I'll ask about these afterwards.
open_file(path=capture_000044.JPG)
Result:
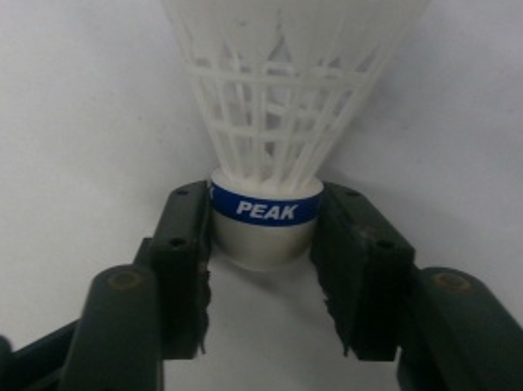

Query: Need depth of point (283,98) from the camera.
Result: 6.1 centimeters.
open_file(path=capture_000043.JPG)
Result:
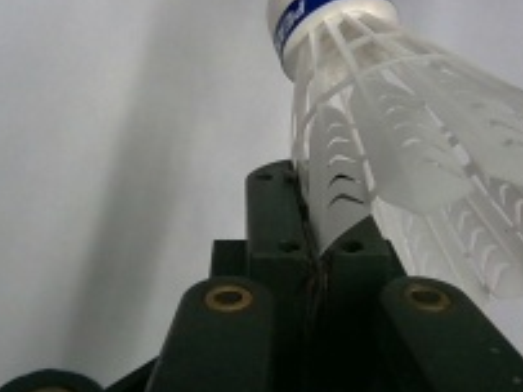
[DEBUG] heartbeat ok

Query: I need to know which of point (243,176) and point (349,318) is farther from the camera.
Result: Point (243,176).
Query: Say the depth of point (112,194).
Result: 21.3 centimeters.
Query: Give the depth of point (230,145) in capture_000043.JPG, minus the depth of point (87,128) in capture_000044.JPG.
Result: 12.1 centimeters.
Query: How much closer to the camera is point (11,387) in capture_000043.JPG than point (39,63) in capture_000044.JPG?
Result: 4.3 centimeters.
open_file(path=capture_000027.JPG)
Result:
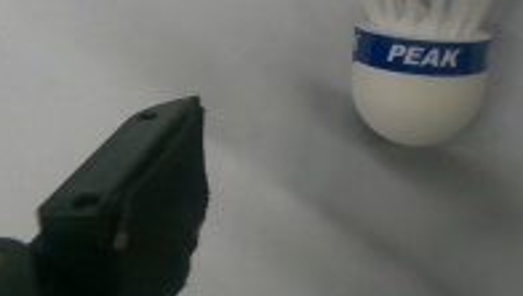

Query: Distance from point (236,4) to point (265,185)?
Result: 4.1 centimeters.
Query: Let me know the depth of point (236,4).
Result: 12.8 centimeters.
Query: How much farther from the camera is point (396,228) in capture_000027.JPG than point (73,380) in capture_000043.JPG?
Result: 6.5 centimeters.
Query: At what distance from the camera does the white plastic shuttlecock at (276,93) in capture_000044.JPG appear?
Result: 6.1 centimeters.
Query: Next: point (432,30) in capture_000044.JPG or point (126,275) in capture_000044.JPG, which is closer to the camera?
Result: Point (126,275) in capture_000044.JPG.
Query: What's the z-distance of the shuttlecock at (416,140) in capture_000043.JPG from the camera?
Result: 8.8 centimeters.
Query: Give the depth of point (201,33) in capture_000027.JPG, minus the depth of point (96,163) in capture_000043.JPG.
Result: -8.3 centimeters.
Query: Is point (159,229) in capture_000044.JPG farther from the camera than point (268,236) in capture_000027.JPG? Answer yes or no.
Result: No.
